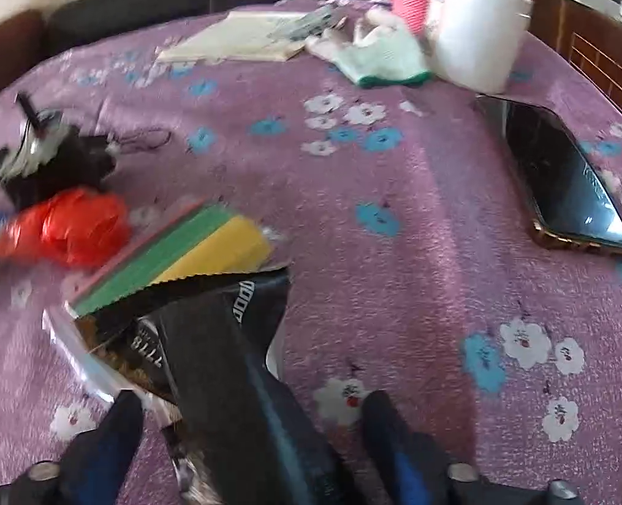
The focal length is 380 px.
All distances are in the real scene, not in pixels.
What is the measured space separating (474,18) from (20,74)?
1.802 m

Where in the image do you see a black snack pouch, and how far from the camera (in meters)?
(238,364), 0.093 meters

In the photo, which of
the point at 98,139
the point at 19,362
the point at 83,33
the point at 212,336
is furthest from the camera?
the point at 83,33

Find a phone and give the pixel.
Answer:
(563,180)

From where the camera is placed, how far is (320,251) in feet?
0.554

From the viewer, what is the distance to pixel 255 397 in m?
0.087

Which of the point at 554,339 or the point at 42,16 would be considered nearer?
the point at 554,339

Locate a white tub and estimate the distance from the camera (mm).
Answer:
(477,27), 241 mm

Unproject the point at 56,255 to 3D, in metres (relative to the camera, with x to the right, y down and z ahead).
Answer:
(-0.120, -0.001, 0.150)

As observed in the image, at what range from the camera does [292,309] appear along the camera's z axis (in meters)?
0.148

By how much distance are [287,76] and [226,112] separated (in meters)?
0.082

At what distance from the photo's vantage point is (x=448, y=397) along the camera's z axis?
0.395ft

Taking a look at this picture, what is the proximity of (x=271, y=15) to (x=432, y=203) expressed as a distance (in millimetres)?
447

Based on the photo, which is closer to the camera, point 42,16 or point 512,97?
point 512,97

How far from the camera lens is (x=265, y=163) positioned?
0.218 metres

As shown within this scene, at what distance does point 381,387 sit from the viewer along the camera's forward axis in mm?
125

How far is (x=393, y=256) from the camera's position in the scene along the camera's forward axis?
165mm

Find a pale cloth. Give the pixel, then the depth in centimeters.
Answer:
(379, 58), 27.8 centimeters

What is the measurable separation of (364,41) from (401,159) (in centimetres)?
16.7

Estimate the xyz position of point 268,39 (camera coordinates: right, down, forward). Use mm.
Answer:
(-40, -255, 395)

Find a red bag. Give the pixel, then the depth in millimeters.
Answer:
[73,229], 146 millimeters

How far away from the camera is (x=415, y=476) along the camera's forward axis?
0.239 ft
